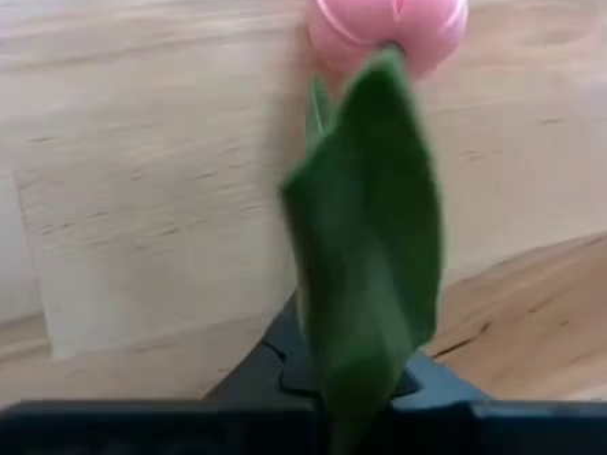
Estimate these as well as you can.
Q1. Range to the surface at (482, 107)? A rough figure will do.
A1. 13cm

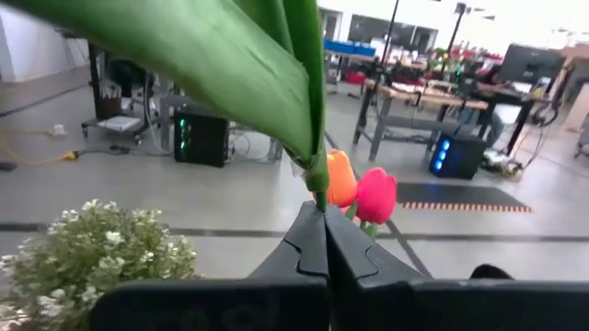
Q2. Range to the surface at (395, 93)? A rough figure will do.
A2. 314cm

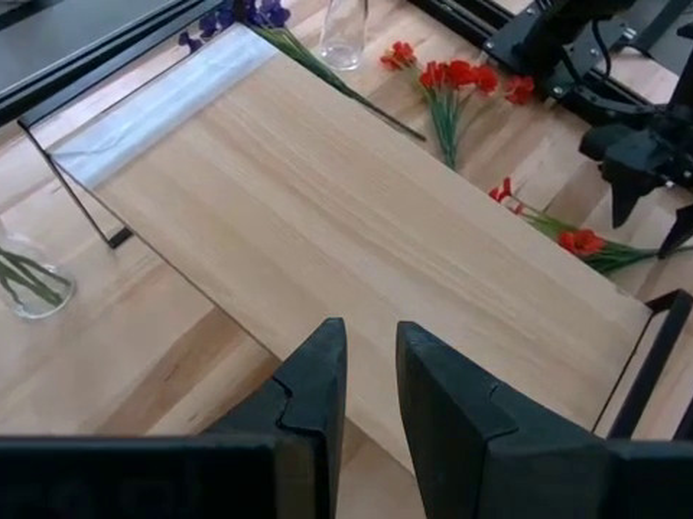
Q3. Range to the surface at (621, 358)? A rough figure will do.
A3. 32cm

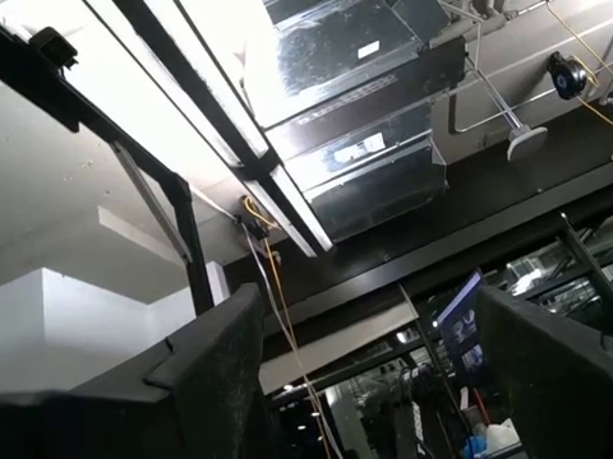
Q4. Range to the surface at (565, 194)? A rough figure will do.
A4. 329cm

